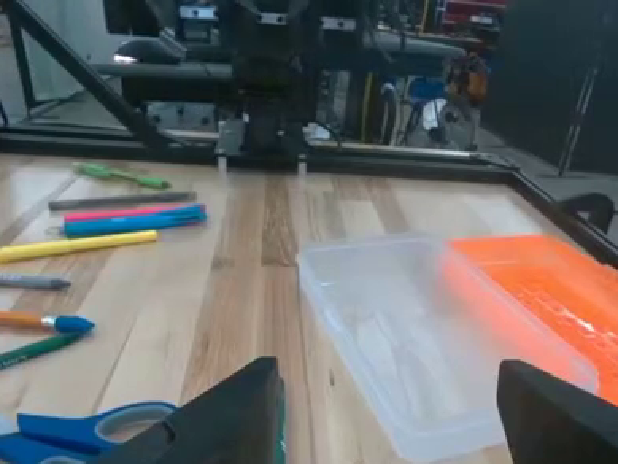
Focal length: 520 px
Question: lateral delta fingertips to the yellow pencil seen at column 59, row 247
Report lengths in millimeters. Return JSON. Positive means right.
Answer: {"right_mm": -254}

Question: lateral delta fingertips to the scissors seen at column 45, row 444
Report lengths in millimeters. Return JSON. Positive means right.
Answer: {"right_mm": -163}

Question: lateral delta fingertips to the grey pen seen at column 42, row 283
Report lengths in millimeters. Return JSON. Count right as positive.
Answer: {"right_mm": -242}

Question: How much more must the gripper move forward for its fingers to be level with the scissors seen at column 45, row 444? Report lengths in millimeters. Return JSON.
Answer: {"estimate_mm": 123}

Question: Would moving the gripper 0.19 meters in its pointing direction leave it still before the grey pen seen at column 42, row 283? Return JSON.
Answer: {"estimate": true}

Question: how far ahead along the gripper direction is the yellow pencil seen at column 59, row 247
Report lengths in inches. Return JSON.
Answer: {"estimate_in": 13.0}

